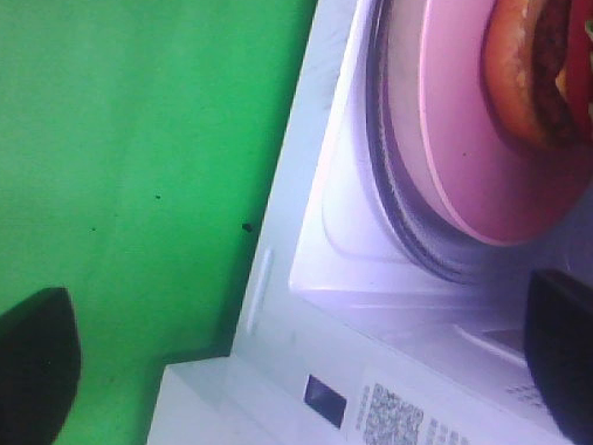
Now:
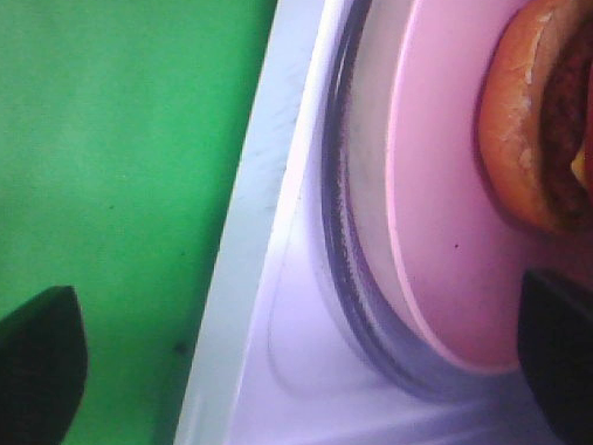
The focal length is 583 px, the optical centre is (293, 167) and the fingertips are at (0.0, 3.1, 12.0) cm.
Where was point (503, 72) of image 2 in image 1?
[505, 9]
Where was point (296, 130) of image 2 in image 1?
[347, 47]
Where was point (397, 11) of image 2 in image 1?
out of view
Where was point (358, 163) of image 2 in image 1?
[397, 64]
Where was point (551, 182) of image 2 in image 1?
[540, 98]
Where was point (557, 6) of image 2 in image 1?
out of view
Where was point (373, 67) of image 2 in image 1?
out of view
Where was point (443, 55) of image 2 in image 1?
out of view
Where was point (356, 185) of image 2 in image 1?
[394, 82]
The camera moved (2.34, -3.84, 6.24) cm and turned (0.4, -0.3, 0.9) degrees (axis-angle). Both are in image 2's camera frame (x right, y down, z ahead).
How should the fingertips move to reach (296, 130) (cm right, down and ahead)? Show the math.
Same point in image 1: (347, 47)
Lens distortion: small
Without the rotation = (347, 47) rotated by (-0.4, 0.3, -0.9) degrees = (348, 50)
Parallax in y = 50 - 130 = -80 px
Pixels from centre = 50 - 167 = -117 px
Depth = (focal length · move down - pixels from centre · move ahead) / parallax = (583 · (-3.84) - (-117) · 6.24) / (-80) = (-2238.72 - (-730.08)) / (-80) = -1508.64 / (-80) = 18.9 cm
Right of the camera = (x - centre x) · depth / focal length = (296 - 293) · 18.9 / 583 = 0.1 cm
Down from the camera = (y - centre y) · depth / focal length = (130 - 167) · 18.9 / 583 = -1.2 cm
Offset = (right, down, depth) - fingertips = (0.1, -1.2, 18.9) - (0.0, 3.1, 12.0) = (0.1, -4.3, 6.9) cm
Would closing now pinch that exact spot? no
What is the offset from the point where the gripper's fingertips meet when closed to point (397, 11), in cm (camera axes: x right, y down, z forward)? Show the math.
Same point in image 1: out of view, so can't triangulate
Estimated depth ≈ 16.2 cm
Right of the camera = (x - centre x) · depth / focal length = (397 - 293) · 16.2 / 583 = 2.9 cm
Down from the camera = (y - centre y) · depth / focal length = (11 - 167) · 16.2 / 583 = -4.3 cm
Offset = (right, down, depth) - fingertips = (2.9, -4.3, 16.2) - (0.0, 3.1, 12.0) = (2.9, -7.4, 4.2) cm
Would closing now pinch that exact spot? no
